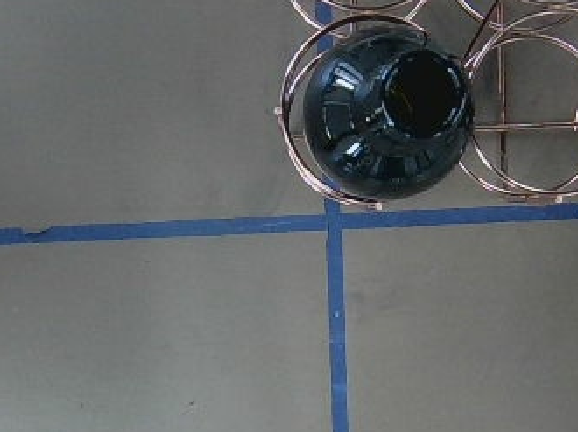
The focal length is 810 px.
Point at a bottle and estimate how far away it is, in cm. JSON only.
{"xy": [386, 100], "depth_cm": 23.7}
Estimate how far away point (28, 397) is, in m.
0.506
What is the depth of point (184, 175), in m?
0.491
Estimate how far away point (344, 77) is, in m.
0.313
